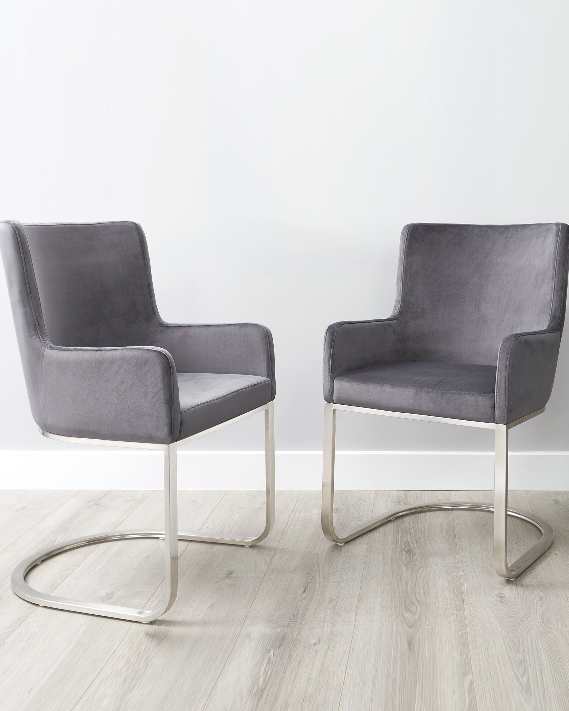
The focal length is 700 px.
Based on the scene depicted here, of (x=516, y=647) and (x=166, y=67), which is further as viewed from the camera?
(x=166, y=67)

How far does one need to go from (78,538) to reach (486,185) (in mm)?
1751

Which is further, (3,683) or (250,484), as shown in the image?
(250,484)

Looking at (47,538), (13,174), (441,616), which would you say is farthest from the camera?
(13,174)

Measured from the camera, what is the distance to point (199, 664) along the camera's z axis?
1404 millimetres

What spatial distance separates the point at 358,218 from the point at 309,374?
0.58 metres

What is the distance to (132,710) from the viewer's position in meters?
1.25

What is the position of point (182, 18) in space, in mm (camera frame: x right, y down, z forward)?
(-356, -1176, 2434)

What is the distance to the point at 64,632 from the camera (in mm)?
1538

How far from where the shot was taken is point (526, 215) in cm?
240

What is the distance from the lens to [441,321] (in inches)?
88.2

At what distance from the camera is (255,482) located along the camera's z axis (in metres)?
2.58

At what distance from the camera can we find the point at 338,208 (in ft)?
8.12

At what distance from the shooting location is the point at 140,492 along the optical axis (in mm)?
2562

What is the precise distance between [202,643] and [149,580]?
36 cm

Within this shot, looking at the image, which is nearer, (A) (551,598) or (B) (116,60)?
(A) (551,598)

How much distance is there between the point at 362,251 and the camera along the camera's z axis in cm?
248

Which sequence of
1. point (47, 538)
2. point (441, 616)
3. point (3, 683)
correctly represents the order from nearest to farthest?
point (3, 683), point (441, 616), point (47, 538)

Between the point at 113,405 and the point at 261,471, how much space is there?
1088 millimetres

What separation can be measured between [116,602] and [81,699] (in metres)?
0.41

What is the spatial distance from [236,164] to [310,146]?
27 cm

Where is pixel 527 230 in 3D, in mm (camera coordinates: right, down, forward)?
(737, -379, 2128)

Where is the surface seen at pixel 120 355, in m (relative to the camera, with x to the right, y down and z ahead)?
(-0.36, 0.00, 1.56)
